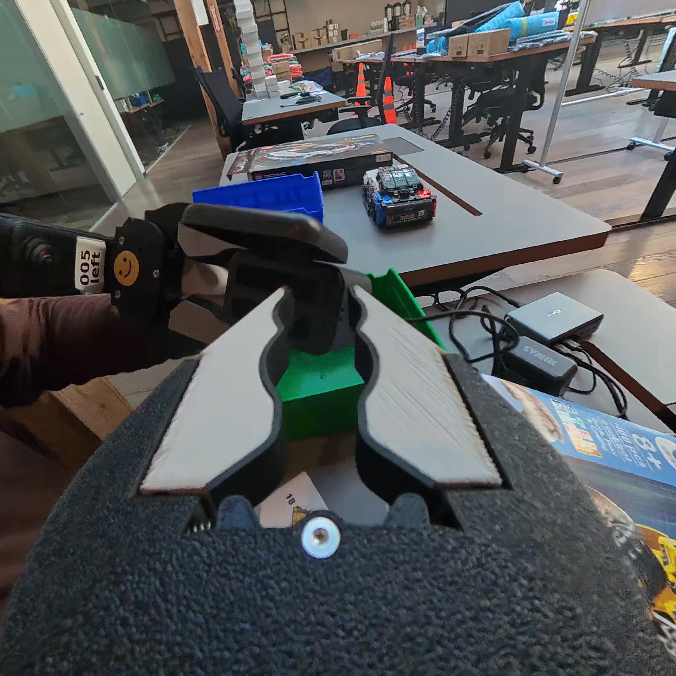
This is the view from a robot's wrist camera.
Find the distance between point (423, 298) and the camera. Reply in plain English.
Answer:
About 0.611 m from the camera.
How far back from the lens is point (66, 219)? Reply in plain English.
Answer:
3.445 m or so.
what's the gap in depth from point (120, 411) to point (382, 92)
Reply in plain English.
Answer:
Point (382, 92) sits 1.585 m further back.
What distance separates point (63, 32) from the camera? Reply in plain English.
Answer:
Approximately 3.373 m.
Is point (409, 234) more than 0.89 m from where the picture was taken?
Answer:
nope
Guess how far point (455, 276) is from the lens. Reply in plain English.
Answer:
That's 0.587 m.
